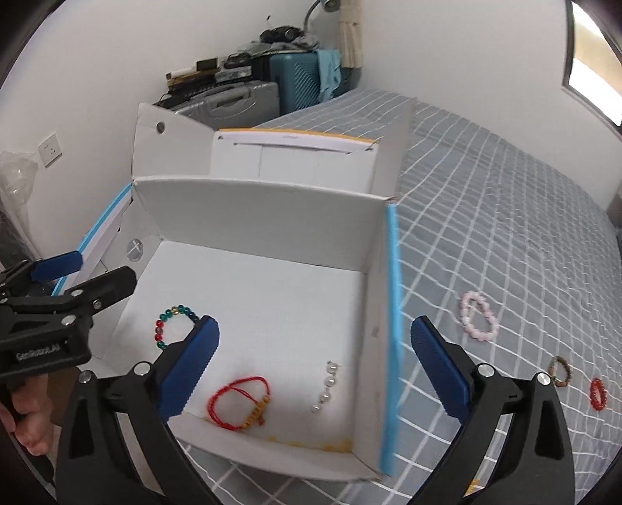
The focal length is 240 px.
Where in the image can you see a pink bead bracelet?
(465, 319)

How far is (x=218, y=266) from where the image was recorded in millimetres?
308

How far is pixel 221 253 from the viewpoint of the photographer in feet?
1.054

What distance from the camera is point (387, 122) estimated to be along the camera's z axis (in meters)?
0.773

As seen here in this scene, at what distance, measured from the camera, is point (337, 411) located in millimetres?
199

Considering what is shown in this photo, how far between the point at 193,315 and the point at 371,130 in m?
0.742

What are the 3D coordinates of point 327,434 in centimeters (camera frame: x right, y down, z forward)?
(1.0, 17.5, 18.3)

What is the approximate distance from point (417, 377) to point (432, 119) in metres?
0.935

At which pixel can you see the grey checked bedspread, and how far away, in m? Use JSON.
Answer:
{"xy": [505, 233], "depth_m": 0.402}

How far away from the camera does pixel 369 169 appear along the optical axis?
1.407 ft

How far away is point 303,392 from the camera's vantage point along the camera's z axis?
21.1cm

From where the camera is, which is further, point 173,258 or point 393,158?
point 173,258

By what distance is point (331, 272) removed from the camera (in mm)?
309

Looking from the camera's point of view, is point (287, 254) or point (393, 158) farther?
point (287, 254)

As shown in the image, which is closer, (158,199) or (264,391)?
(264,391)

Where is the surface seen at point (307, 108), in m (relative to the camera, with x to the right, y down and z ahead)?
(-0.038, -0.572, 0.826)

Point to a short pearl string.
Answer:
(329, 384)

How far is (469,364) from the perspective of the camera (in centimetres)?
6.7

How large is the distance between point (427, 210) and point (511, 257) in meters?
0.200

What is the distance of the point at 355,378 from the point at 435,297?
152 mm

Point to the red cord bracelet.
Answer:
(257, 413)
